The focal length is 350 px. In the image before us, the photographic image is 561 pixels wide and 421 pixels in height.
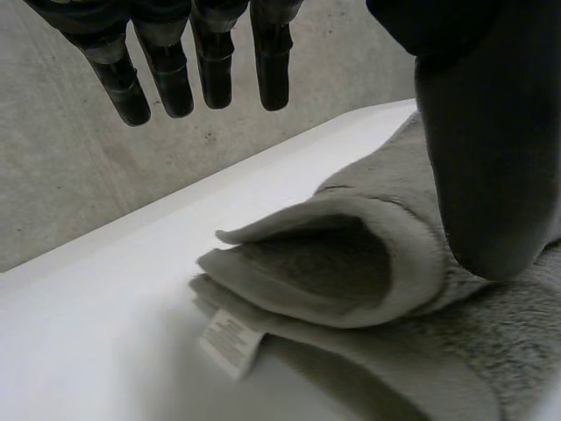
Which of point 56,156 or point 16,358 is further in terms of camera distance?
point 56,156

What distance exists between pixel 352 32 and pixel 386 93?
21.3 centimetres

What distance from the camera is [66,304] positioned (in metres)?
0.353

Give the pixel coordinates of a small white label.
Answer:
(230, 337)

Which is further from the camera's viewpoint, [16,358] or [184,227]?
[184,227]

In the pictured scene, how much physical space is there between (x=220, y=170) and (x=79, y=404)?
1.863ft

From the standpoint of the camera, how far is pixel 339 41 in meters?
0.916

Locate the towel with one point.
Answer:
(351, 264)

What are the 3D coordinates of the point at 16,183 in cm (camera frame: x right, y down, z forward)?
(-41.2, -4.6, 52.9)

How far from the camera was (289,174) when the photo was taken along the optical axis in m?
0.591

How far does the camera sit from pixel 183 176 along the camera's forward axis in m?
0.691

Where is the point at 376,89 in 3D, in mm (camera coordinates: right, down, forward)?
(285, -373, 1028)

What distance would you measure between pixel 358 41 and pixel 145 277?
0.889 m

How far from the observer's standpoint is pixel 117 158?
613mm

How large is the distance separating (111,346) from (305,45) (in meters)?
0.807

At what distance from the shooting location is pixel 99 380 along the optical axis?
8.91 inches

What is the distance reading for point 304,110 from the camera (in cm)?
86.6

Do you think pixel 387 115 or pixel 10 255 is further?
pixel 387 115

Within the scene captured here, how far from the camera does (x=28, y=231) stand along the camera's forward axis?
54.3 centimetres
